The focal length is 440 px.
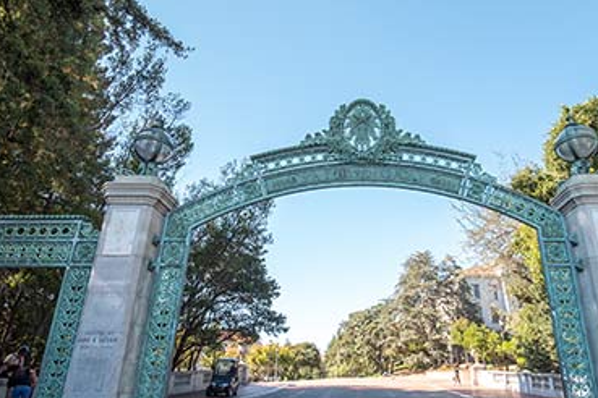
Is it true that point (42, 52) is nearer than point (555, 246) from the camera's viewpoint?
No

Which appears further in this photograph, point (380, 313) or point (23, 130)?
point (380, 313)

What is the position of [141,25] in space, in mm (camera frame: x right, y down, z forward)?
(-3629, -4125, 10896)

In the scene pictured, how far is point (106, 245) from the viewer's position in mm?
7478

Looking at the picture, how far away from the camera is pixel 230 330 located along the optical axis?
2689cm

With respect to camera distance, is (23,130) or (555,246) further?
(23,130)

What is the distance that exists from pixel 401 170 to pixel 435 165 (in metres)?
0.63

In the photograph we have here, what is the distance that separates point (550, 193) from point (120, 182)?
14666 mm

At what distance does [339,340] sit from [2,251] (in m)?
75.1

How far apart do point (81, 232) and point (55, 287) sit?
294 inches

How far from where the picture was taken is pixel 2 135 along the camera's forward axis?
10.5m

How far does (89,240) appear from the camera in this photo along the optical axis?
7.86m

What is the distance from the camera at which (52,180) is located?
11172 millimetres

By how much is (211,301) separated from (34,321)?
29.2 ft

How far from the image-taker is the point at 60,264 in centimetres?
783

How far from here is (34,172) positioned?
10370mm

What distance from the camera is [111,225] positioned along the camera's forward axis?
25.0ft

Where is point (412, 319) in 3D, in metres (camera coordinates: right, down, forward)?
(12.52, 13.09, 46.90)

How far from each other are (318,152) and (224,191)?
1.86 metres

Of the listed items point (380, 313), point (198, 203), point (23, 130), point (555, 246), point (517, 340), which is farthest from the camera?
point (380, 313)

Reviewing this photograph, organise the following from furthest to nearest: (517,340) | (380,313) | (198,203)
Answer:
(380,313)
(517,340)
(198,203)

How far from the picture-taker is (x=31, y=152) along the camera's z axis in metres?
11.0

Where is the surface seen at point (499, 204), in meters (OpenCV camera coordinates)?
(3.62, 0.10, 7.51)
